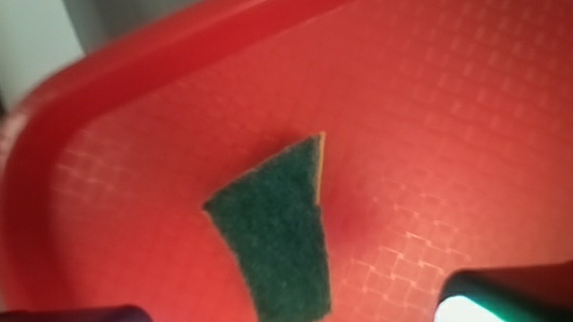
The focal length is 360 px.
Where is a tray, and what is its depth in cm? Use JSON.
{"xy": [473, 61], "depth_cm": 13.7}
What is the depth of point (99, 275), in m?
0.136
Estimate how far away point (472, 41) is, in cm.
13.8
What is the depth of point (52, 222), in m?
0.136
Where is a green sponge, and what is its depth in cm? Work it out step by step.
Location: (266, 214)
Edges: (260, 165), (329, 310)
Apparent size = √((329 − 260)² + (310 − 165)²) = 161 px
Real size ≈ 4.9 cm
Depth = focal length × real size / apparent size = 360 × 4.9 / 161 = 11.0 cm
